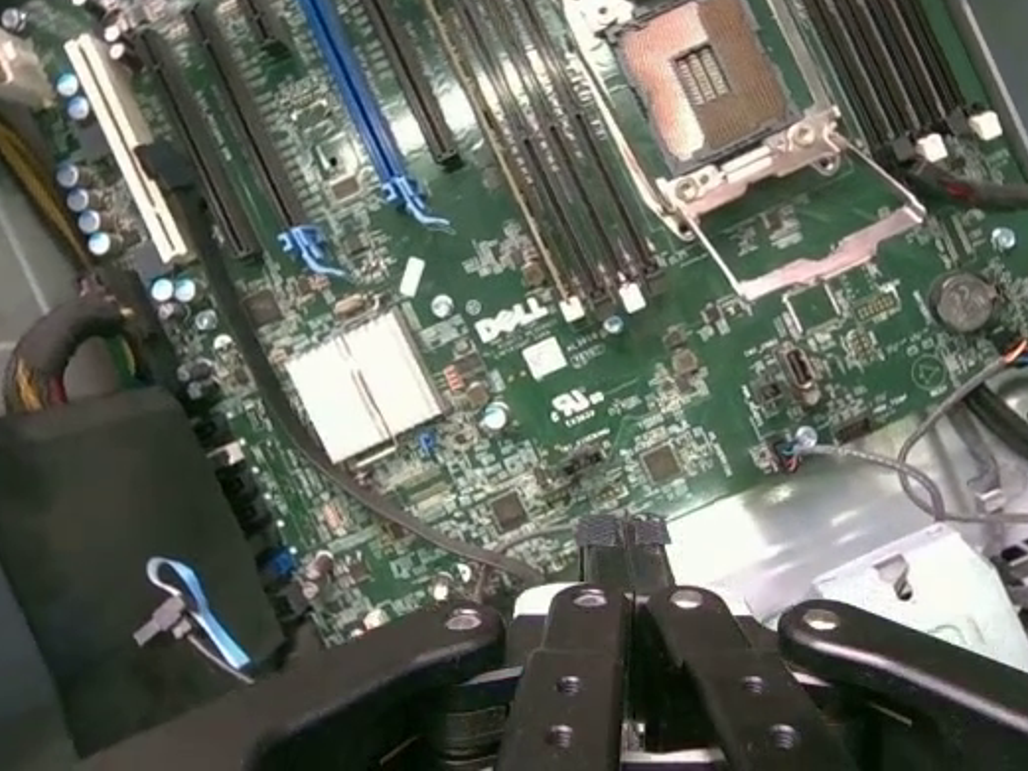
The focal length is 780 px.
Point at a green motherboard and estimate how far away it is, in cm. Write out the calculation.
Pixel: (620, 263)
Endpoints: (175, 344), (828, 21)
Size in pixels = √((828 − 175)² + (344 − 21)²) = 729 px
Actual size ≈ 26.6 cm
Depth = focal length × actual size ÷ size in pixels = 780 × 26.6 ÷ 729 = 28.5 cm
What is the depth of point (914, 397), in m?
0.282
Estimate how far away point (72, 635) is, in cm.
18.0
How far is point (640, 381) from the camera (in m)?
0.283
